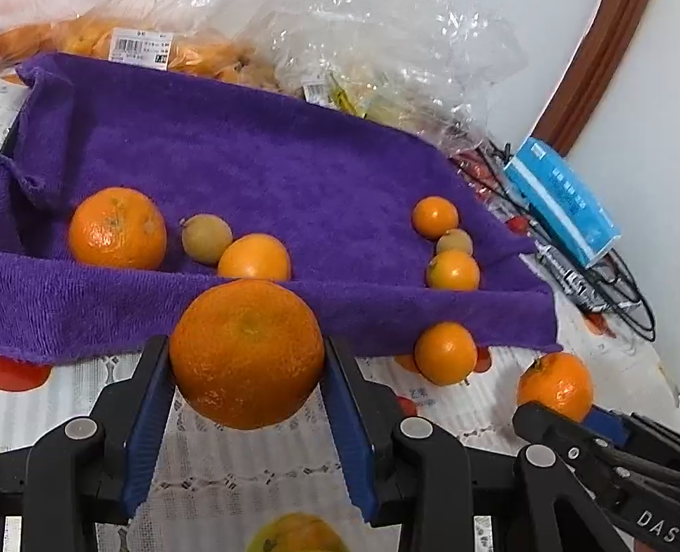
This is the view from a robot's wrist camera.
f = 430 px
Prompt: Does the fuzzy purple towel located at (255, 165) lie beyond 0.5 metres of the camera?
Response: No.

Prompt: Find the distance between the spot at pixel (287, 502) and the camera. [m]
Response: 0.143 metres.

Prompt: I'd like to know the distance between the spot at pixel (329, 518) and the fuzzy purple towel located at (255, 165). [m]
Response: 0.226 metres.

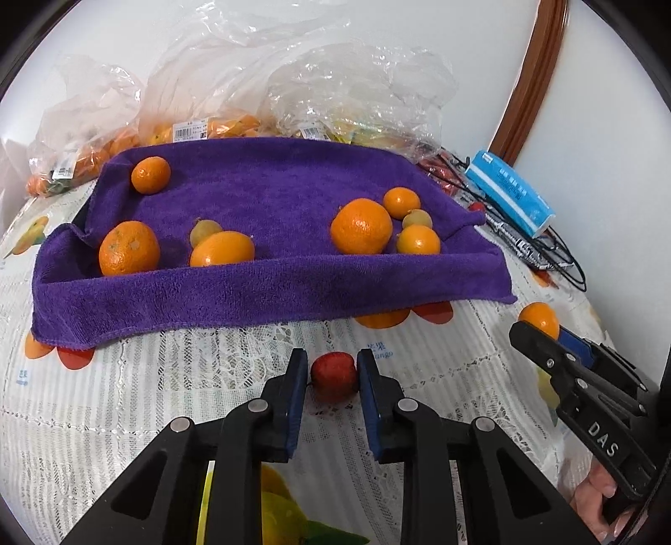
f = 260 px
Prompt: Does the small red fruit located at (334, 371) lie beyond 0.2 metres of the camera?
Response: No.

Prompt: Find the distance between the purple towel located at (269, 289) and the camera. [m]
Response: 0.124 metres.

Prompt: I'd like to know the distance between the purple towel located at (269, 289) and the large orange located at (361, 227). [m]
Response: 0.072 metres.

